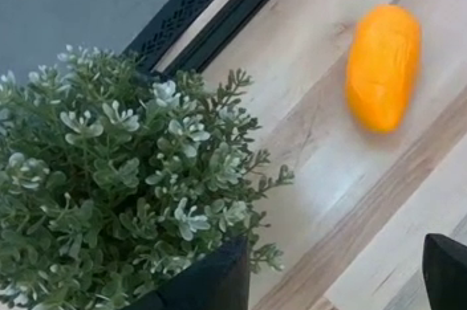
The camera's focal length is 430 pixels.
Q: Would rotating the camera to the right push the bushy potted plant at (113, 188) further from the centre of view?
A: yes
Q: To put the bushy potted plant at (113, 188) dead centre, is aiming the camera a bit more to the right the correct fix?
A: no
